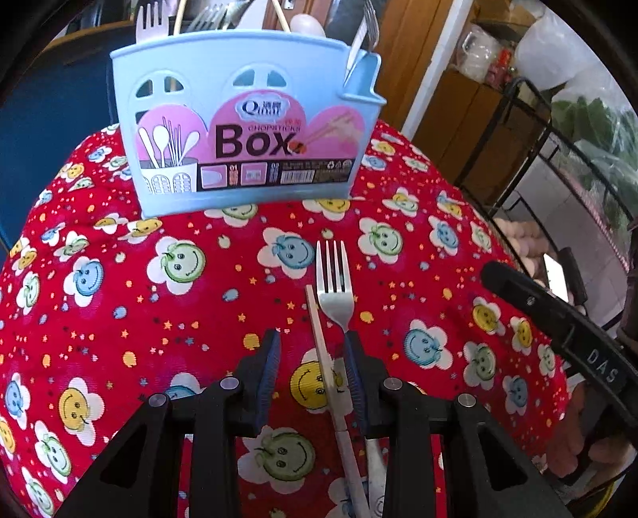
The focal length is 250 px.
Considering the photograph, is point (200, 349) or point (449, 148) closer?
point (200, 349)

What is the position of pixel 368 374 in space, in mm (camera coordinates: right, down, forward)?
(20, 38, 85)

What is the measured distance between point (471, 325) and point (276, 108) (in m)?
0.201

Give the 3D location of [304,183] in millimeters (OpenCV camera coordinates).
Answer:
(-7, -69, 183)

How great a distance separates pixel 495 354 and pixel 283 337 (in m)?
0.159

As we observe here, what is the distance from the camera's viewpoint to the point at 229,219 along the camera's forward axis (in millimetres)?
156

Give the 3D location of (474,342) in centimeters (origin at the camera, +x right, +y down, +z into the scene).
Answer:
(11.8, 5.1, 14.8)

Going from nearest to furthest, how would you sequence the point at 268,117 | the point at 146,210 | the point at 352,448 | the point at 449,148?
the point at 352,448, the point at 268,117, the point at 146,210, the point at 449,148

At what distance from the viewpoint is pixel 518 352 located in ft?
0.491

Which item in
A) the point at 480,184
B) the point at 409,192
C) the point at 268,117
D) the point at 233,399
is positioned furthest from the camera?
the point at 480,184

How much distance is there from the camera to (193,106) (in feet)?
0.345

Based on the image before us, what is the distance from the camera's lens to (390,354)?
136 millimetres

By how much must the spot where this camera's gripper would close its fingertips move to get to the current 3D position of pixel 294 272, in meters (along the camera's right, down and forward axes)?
(-0.012, -0.035, 0.025)

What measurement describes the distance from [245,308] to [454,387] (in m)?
0.140

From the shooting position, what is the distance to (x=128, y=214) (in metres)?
0.166

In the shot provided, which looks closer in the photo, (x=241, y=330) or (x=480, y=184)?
(x=241, y=330)

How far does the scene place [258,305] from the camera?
13.7 centimetres

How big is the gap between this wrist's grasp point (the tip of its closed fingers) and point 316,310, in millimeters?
16

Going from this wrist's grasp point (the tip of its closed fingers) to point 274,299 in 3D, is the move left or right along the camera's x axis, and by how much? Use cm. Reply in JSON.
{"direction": "left", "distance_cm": 2.3}

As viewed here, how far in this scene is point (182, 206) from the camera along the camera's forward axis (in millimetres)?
162

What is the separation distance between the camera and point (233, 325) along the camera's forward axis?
5.00 inches

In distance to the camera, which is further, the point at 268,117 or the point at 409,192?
the point at 409,192

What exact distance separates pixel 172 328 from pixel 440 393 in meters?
0.163

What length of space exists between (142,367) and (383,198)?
0.245 metres

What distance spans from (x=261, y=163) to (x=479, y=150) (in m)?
0.431

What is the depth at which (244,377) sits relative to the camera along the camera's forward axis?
8.1 cm

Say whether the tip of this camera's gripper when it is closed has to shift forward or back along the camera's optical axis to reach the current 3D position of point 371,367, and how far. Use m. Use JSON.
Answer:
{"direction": "back", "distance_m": 0.042}
